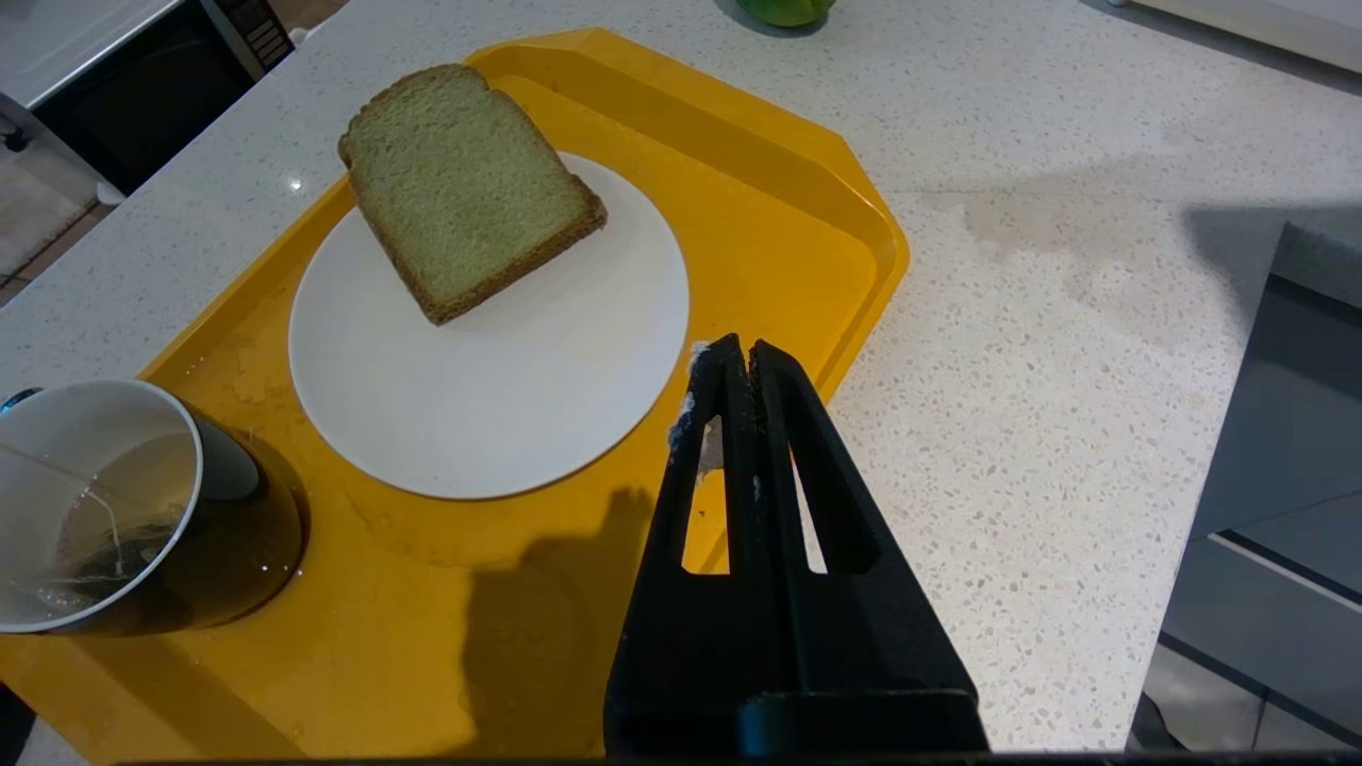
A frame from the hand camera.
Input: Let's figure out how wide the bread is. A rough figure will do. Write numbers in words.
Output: Ten centimetres
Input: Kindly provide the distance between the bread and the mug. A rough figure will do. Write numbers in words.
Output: Twenty-one centimetres
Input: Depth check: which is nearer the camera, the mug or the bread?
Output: The mug
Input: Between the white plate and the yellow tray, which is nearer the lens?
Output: The white plate
